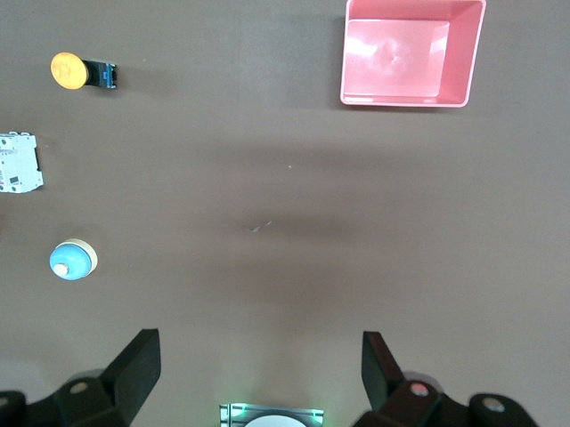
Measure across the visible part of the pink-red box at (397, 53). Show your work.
True span ≈ 15.2 cm
Endpoints: (343, 53), (476, 53)
Span in the image = 476 - 343 = 133 px
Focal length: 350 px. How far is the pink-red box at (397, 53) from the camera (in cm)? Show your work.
Distance = focal length * true span / span in the image = 350 * 15.2 / 133 = 40.0 cm
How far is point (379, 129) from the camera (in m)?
0.468
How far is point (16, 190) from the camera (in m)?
0.471
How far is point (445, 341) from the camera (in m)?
0.582
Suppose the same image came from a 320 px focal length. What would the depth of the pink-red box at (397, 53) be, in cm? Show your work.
Distance = focal length * true span / span in the image = 320 * 15.2 / 133 = 36.6 cm
